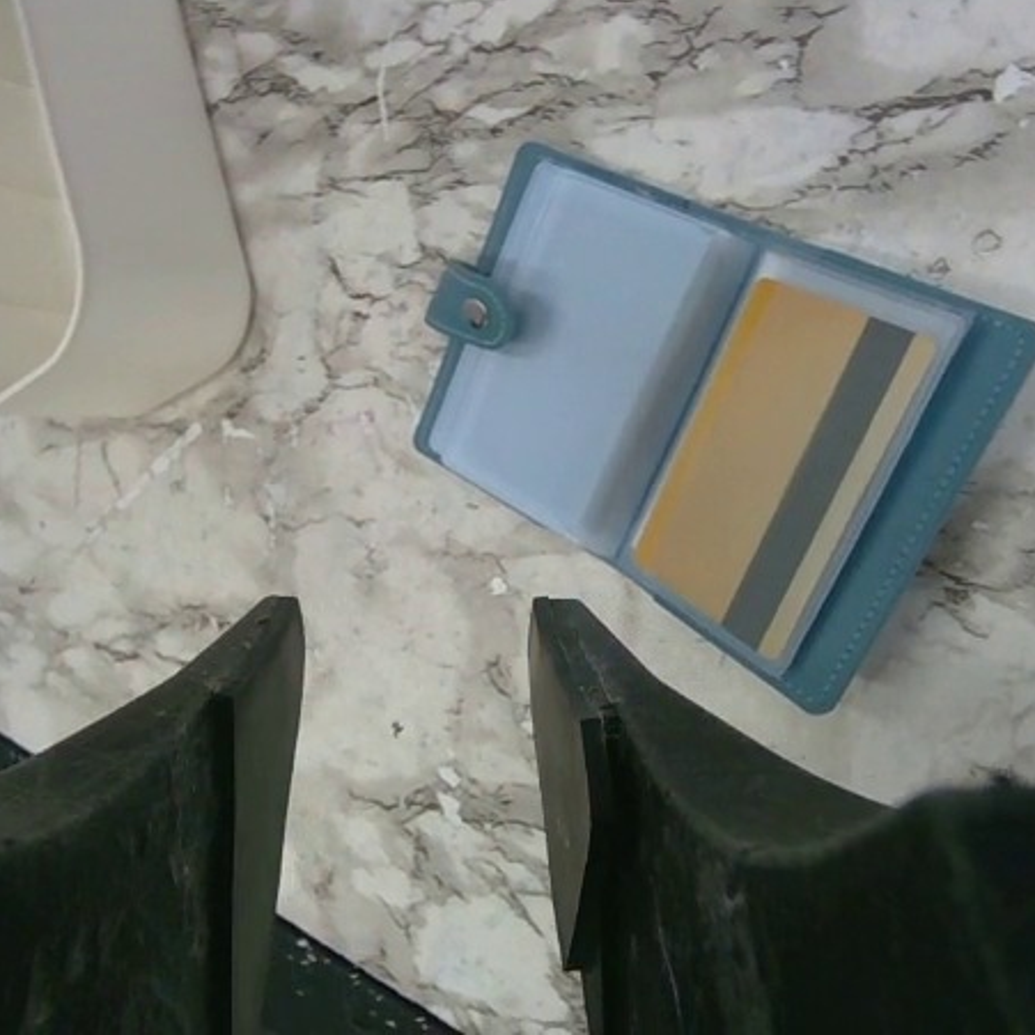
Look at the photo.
Operator: Verify: width of the teal card holder at (595,306) > 5 cm? Answer in JSON.
Robot: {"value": true}
Operator: Give the depth of the teal card holder at (595,306) relative to the camera. [centimetres] Answer in JSON.
Robot: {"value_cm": 28.1}
